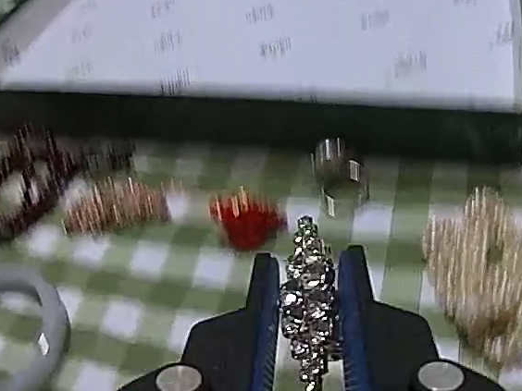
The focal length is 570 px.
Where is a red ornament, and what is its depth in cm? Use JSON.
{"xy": [249, 220], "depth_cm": 21.5}
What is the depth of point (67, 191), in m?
0.258
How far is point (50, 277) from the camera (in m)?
0.220
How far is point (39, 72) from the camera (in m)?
0.344
